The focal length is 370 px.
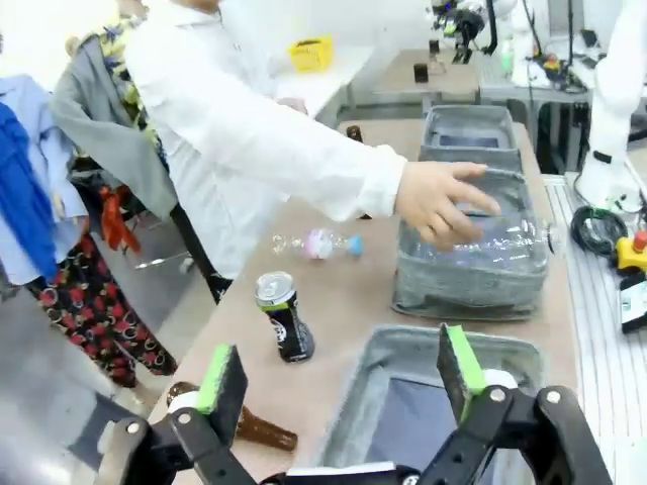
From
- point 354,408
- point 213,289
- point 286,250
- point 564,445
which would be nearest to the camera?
point 564,445

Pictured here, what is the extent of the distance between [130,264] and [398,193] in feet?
8.147

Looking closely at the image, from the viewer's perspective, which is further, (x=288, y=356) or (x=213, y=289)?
(x=213, y=289)

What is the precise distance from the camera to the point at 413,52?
2455 millimetres

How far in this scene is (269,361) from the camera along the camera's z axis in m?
0.529

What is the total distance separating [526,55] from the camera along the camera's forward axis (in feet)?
4.943

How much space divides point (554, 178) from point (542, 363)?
82.5cm

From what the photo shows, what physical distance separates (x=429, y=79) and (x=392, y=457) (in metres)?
1.999

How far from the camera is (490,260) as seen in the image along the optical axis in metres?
0.571

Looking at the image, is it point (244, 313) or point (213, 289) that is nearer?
point (244, 313)

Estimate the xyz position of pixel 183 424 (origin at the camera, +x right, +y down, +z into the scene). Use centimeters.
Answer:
(-4.0, 5.1, 9.2)

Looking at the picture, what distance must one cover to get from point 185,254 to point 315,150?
7.032 ft

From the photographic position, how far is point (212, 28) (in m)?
0.641

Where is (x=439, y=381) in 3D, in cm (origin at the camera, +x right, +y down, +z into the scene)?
(15.1, 17.5, 44.4)

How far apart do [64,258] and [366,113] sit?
321.2 centimetres

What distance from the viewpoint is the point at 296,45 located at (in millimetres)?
2114

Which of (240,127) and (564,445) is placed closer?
(564,445)

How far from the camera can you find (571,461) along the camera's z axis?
6.3 cm

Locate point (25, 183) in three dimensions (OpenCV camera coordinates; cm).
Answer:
(-85.1, -18.5, 78.7)

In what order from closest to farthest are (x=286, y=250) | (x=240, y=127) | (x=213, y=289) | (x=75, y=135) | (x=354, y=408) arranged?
(x=354, y=408), (x=240, y=127), (x=286, y=250), (x=75, y=135), (x=213, y=289)

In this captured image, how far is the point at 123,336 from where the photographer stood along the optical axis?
3.969 feet

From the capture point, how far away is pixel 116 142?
2.953 feet

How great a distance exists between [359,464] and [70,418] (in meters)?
1.194
